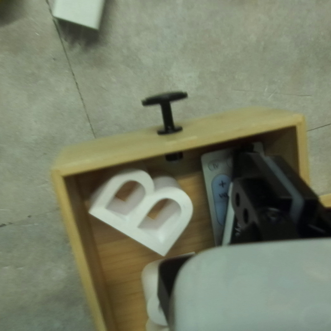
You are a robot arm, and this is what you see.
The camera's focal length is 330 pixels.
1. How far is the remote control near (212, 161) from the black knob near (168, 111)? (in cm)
roughly 5.5 cm
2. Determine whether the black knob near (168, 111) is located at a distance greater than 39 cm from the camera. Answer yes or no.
no
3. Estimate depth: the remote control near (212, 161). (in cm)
roughly 24.7 cm
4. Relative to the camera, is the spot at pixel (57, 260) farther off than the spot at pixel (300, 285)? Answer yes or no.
yes
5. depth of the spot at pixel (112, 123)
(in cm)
roughly 32.6 cm
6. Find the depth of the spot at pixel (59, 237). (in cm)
roughly 35.4 cm
